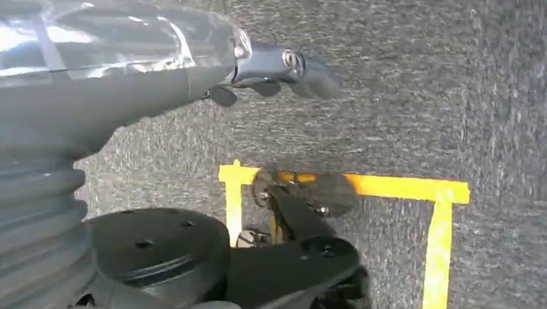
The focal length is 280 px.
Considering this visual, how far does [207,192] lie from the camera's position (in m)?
0.714

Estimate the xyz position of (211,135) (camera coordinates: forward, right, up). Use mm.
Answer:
(696, -150, 46)

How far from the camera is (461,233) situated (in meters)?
0.561

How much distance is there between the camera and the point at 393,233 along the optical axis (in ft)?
1.965

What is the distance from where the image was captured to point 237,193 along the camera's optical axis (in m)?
0.687

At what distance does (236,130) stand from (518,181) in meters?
0.587

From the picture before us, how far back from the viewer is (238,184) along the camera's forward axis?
2.243ft

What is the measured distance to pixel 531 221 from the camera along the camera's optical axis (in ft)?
1.720

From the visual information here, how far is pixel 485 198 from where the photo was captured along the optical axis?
0.543 metres

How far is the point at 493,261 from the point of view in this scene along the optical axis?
1.801ft

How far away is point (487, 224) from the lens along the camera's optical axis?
0.546 metres

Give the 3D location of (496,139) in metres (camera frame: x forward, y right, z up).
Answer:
(0.528, 0.428, 0.029)

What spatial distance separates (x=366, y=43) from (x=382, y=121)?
166 mm

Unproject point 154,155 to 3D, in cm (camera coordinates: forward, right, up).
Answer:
(74.5, -31.0, -0.3)

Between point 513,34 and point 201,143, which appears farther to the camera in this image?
point 201,143

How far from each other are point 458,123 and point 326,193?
0.295 metres

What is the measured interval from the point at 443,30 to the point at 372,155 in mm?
276

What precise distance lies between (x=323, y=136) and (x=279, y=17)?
0.280m

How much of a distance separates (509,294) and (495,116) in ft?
1.172
